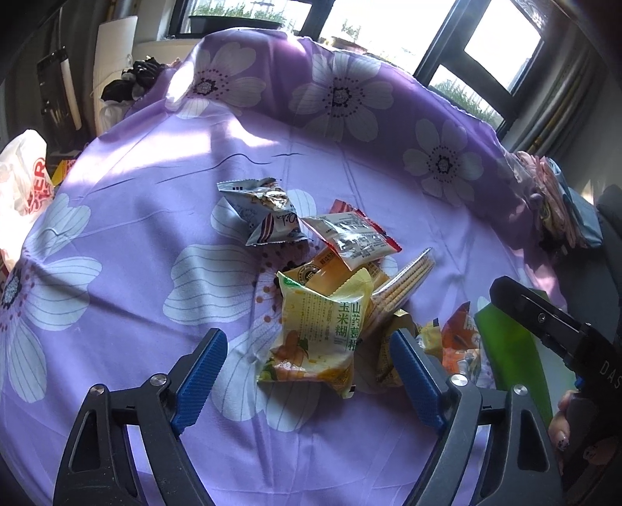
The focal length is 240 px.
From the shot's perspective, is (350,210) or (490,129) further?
(490,129)

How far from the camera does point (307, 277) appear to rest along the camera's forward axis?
0.196 m

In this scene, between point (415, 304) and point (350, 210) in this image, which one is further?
point (350, 210)

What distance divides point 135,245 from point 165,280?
5.0cm

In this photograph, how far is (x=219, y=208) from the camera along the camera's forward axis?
231 millimetres

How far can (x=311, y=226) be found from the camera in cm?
21.7

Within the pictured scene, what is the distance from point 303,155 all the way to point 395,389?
0.341 m

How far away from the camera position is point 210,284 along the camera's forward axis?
0.594 feet

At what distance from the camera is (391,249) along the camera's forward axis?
23.4 centimetres

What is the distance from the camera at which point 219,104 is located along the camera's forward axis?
35.7 cm

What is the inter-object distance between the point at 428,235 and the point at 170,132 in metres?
0.432

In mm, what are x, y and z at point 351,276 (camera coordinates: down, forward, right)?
(8, 176, 32)

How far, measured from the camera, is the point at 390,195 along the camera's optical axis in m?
0.372

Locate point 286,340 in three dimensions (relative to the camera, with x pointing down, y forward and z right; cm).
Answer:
(5.0, 15.6, -1.5)

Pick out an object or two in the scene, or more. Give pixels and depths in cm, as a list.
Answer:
- purple sheet [155, 217]: 19.6 cm

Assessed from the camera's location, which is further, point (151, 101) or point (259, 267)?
point (151, 101)

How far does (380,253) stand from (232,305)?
5.53 inches

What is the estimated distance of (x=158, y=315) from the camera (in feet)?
0.502
